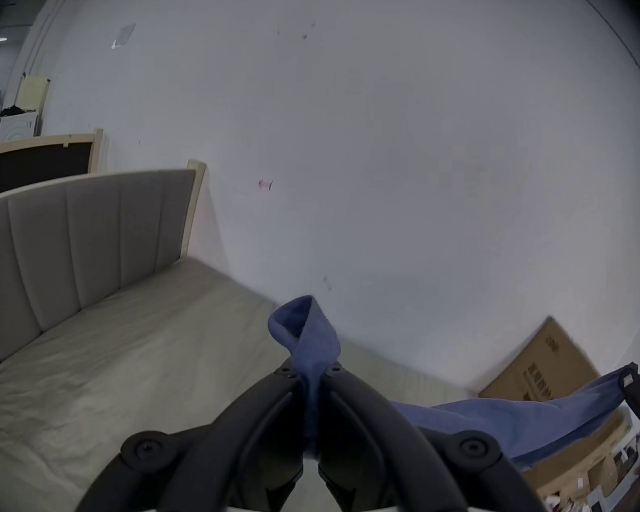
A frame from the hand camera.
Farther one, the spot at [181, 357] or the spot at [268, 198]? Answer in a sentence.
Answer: Of the spot at [181, 357] and the spot at [268, 198], the one farther from the camera is the spot at [268, 198].
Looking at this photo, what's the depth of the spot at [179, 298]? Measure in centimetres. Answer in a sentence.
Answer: The estimated depth of the spot at [179, 298] from the camera is 62.0 cm.
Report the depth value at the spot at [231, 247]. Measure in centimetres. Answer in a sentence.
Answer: Looking through the camera, the spot at [231, 247] is about 80.5 cm away.
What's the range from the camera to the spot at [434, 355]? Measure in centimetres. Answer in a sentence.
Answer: The distance between the camera and the spot at [434, 355] comes out to 77.6 cm.
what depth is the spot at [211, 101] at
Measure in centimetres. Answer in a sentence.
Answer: In this image, the depth of the spot at [211, 101] is roughly 64.2 cm.
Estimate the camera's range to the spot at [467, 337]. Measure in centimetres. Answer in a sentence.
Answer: Measured from the camera, the spot at [467, 337] is 72.6 cm away.
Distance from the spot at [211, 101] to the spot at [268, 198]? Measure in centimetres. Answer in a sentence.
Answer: Measured in 3D, the distance from the spot at [268, 198] to the spot at [211, 101] is 44.0 cm.
